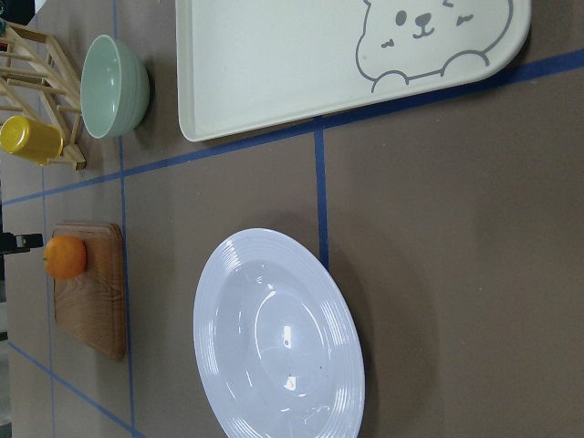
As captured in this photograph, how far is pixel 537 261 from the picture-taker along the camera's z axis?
25.3 cm

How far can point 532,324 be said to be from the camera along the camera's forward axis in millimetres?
256

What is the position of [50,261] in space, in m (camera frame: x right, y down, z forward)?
(-0.397, 0.072, 0.690)

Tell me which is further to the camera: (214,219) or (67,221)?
(67,221)

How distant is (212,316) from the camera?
437 millimetres

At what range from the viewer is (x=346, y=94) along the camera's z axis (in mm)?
343

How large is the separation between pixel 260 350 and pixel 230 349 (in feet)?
0.11

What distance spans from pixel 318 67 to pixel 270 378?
292 mm

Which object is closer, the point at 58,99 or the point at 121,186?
the point at 121,186

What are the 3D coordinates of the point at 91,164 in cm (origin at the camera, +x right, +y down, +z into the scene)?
(-34.8, -9.2, 73.0)

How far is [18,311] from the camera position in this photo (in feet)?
3.63

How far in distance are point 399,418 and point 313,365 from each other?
8.3cm

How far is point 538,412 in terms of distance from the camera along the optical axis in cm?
25.5

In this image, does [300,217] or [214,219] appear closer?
[300,217]

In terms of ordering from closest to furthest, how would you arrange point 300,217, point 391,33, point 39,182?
point 391,33
point 300,217
point 39,182

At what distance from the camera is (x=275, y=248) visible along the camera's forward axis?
1.196 ft

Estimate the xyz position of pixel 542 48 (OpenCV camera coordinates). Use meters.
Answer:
(0.148, -0.100, 0.247)

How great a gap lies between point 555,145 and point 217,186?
1.088 feet

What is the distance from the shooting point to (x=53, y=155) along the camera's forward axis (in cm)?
74.0

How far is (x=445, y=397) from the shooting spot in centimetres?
29.6

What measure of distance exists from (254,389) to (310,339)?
0.09 m

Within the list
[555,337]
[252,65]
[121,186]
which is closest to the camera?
[555,337]

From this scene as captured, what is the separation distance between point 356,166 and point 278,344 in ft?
0.60
